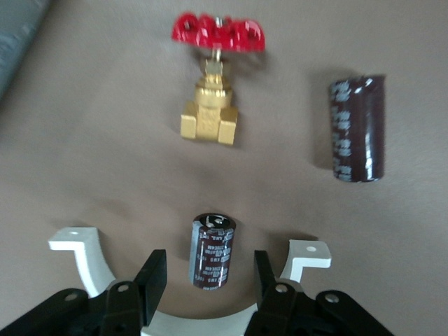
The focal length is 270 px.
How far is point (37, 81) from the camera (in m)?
0.189
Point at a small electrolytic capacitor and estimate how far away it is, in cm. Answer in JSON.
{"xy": [213, 249], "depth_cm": 18.2}
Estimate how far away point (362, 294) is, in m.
0.214
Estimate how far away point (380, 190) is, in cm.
19.3
